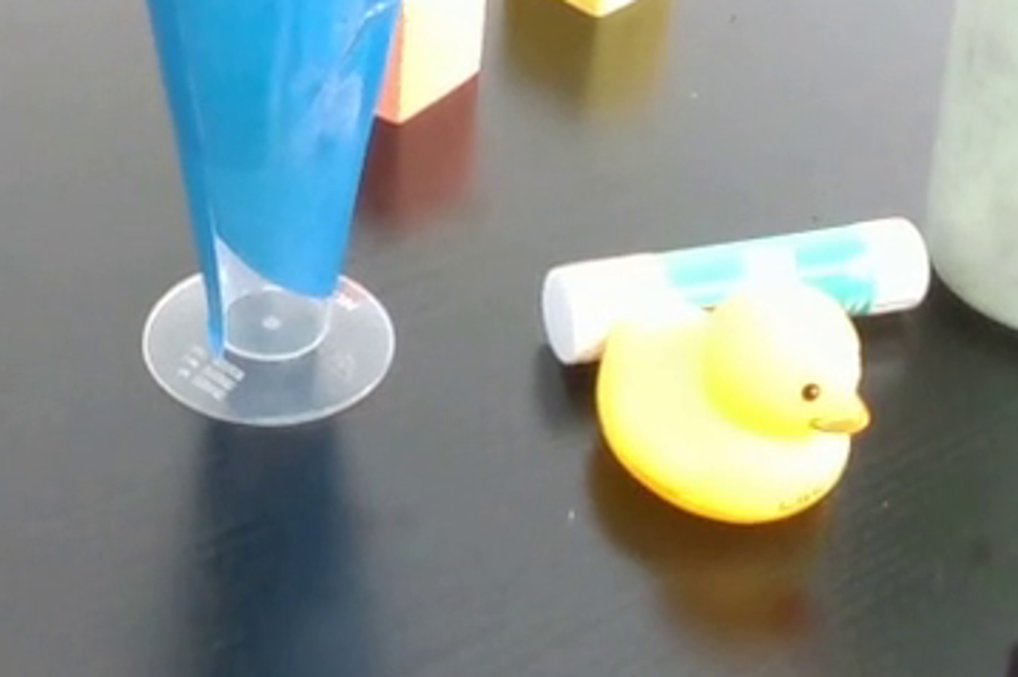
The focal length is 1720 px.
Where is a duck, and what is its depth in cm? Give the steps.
Pixel: (729, 408)
Endpoints: (602, 422), (856, 390)
Span in the image = sqrt((856 - 602)**2 + (422 - 390)**2) = 256 px
Actual span ~ 4.8 cm
Depth = focal length * actual span / span in the image = 1720 * 4.8 / 256 = 32.2 cm
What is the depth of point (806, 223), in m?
0.408
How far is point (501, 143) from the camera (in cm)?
42.7
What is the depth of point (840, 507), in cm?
32.7
